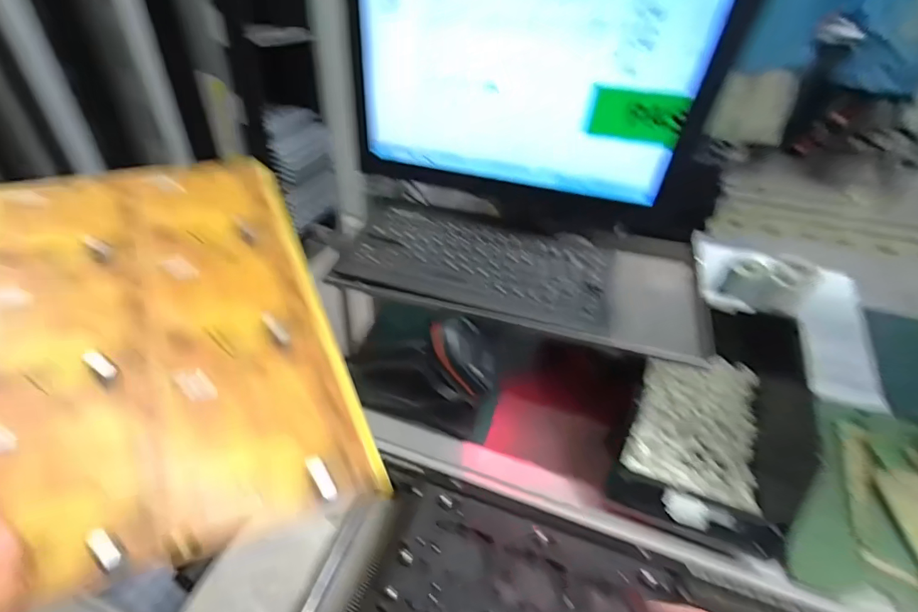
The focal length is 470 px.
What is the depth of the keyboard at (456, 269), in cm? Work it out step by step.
Edge pixels: (341, 253), (610, 303)
True size ~ 31.9 cm
Size in pixels = sqrt((610 - 341)**2 + (303 - 253)**2) = 274 px
Depth = focal length * true size / size in pixels = 470 * 31.9 / 274 = 54.7 cm
